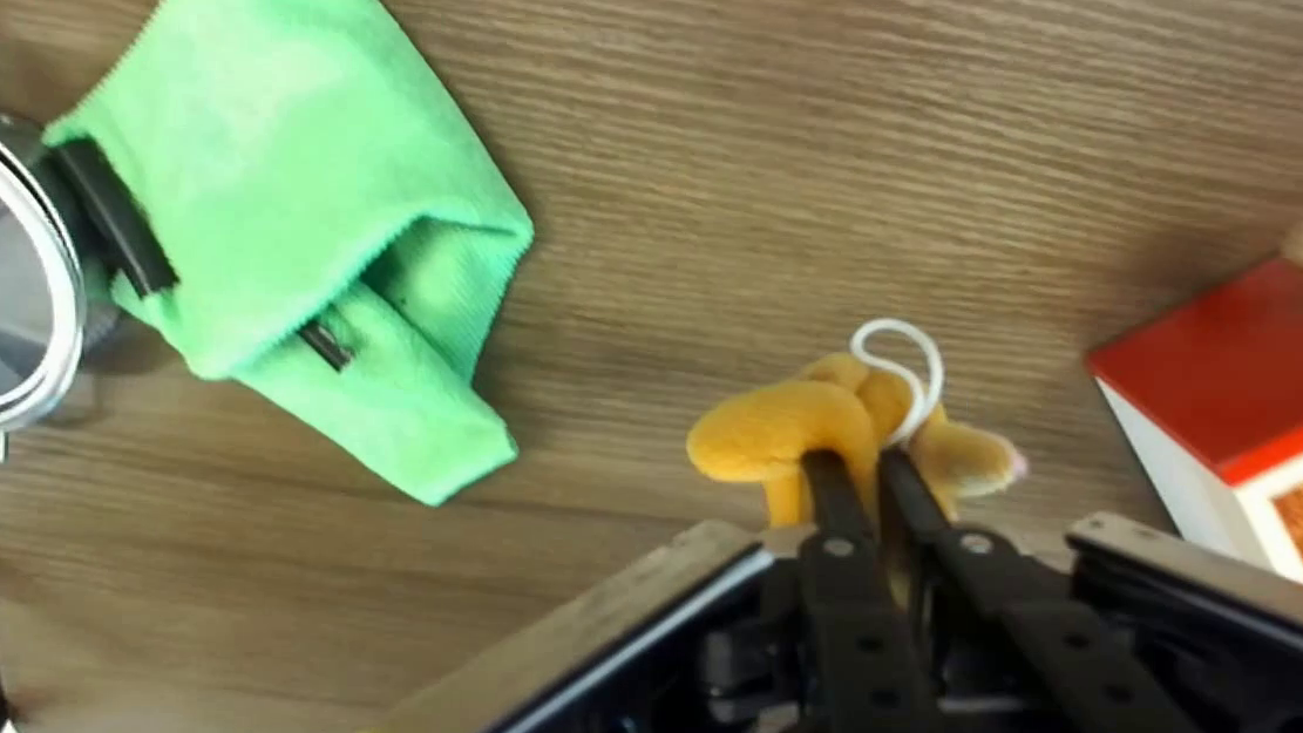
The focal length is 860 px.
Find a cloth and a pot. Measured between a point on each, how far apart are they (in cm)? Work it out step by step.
Cloth: at (278, 195), depth ≈ 25.3 cm
Pot: at (19, 290), depth ≈ 26.2 cm
Gap across the image ≈ 8.7 cm
Depth gap = 26.2 - 25.3 = 0.9 cm
Distance = √(gap across the image² + depth gap²) = √(8.7² + 0.9²) = 8.7 cm
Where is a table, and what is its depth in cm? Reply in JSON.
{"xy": [676, 206], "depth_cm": 26.1}
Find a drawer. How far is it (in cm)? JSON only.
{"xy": [1239, 359], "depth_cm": 23.0}
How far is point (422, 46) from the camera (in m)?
0.25
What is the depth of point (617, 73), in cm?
24.8
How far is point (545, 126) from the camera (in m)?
0.26
